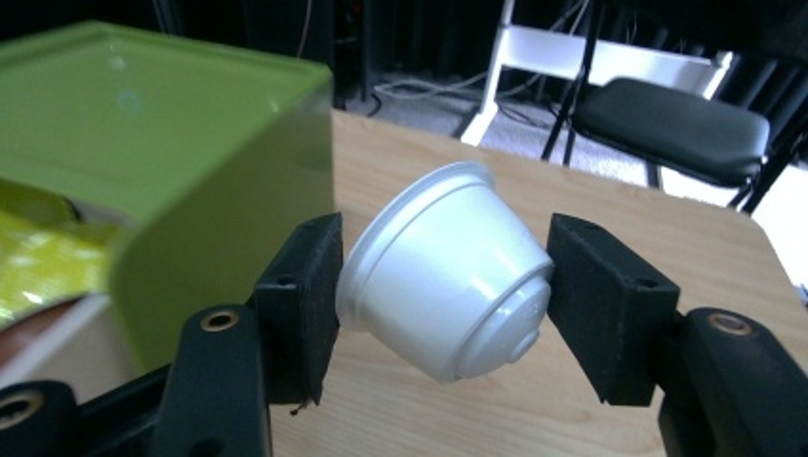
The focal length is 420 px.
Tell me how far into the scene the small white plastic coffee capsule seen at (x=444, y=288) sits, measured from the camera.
Roughly 7.7cm from the viewpoint.
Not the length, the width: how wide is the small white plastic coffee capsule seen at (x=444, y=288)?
Approximately 3.8cm.
